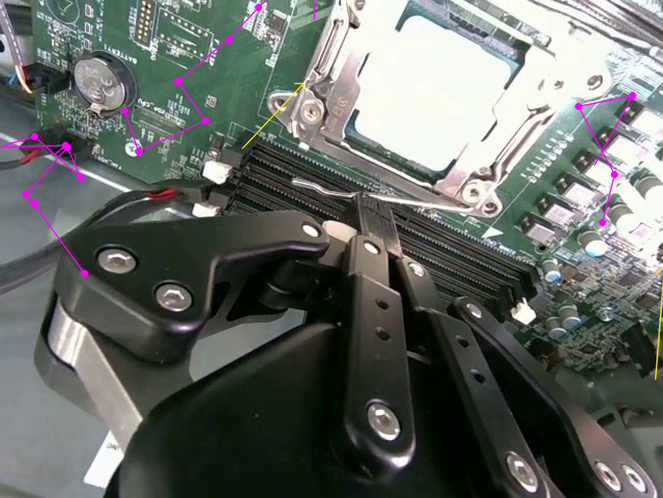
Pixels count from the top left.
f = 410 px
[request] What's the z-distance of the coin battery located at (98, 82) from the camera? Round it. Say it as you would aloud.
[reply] Six inches
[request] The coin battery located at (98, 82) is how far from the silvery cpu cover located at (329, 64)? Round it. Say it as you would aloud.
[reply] Four inches
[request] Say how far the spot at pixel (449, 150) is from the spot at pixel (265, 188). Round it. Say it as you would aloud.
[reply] Three inches
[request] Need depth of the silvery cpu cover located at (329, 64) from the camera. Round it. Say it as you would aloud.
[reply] Five inches
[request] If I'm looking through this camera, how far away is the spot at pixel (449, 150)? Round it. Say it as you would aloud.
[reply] Six inches
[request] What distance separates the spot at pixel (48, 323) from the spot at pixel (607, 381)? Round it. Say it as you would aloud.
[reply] Ten inches
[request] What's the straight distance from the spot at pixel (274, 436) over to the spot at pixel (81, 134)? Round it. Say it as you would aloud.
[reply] Seven inches
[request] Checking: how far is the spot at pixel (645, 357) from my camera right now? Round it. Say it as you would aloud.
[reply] Seven inches
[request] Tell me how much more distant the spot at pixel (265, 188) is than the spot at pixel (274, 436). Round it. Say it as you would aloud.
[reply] Five inches
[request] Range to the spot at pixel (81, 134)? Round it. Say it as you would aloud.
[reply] Seven inches
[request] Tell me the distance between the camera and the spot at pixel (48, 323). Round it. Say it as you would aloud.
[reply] Three inches
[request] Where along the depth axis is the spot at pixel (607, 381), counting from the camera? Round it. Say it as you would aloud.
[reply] Eight inches
